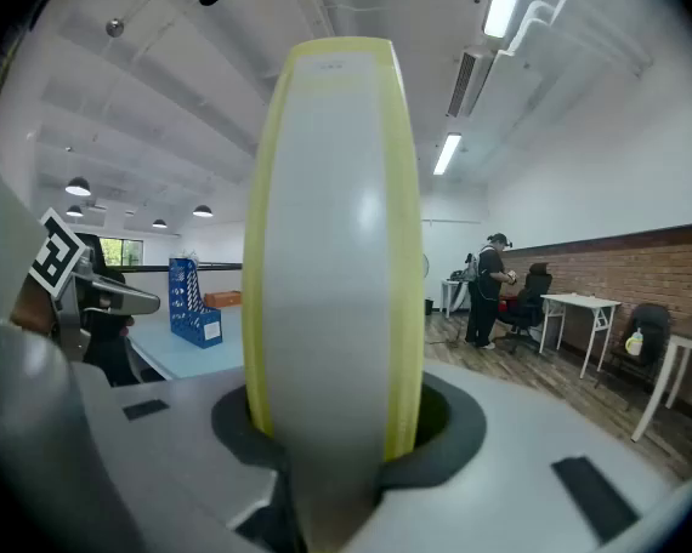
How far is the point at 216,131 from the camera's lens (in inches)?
97.38

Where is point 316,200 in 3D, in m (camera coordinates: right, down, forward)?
(-0.010, -0.026, 0.060)

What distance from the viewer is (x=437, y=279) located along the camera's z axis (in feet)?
12.30

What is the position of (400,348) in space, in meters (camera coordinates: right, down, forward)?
(0.017, 0.024, 0.057)

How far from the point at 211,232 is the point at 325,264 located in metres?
6.50

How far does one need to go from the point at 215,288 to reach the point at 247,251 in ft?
4.72

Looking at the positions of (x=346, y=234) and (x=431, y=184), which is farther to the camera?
(x=431, y=184)

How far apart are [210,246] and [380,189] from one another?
6501 mm

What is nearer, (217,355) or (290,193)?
(290,193)

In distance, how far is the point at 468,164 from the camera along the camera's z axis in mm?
2982

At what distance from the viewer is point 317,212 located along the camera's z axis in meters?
0.06

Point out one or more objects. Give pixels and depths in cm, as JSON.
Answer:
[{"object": "folder", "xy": [334, 262], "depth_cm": 5.9}]

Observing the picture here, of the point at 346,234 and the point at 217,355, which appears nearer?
the point at 346,234

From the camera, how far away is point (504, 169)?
242.6 centimetres

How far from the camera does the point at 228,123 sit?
8.233 ft

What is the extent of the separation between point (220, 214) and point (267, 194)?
6.28 meters

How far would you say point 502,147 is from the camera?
85.24 inches

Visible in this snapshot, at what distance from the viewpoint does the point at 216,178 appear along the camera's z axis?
3999mm
